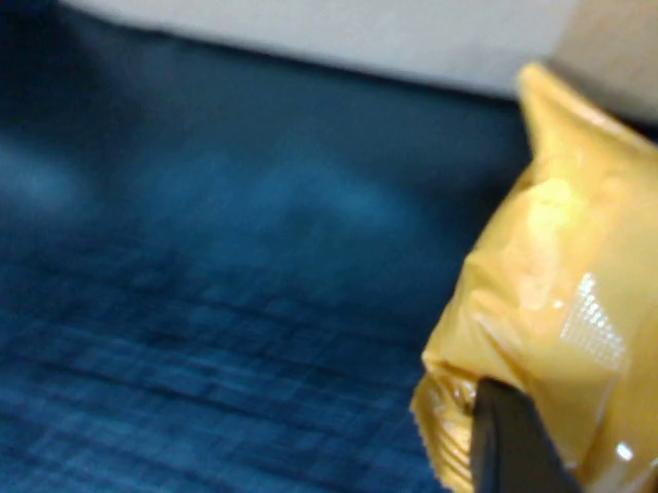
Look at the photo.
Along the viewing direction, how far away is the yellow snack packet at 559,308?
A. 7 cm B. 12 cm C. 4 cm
B. 12 cm
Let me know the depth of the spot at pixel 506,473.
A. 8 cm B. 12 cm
A. 8 cm
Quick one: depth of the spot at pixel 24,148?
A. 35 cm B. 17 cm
B. 17 cm
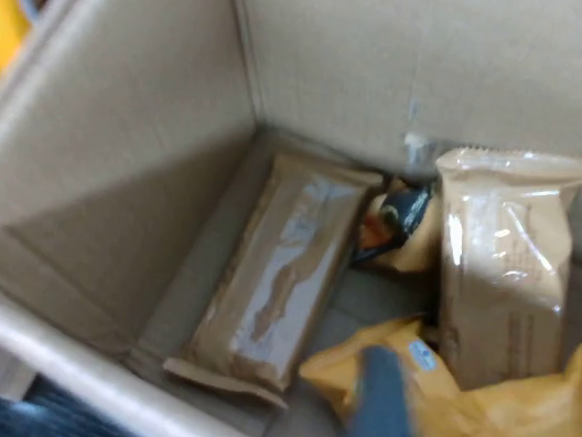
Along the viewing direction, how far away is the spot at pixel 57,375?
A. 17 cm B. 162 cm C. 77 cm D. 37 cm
A. 17 cm
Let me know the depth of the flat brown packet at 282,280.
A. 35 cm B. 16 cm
A. 35 cm
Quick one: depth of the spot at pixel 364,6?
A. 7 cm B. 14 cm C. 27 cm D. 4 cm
C. 27 cm
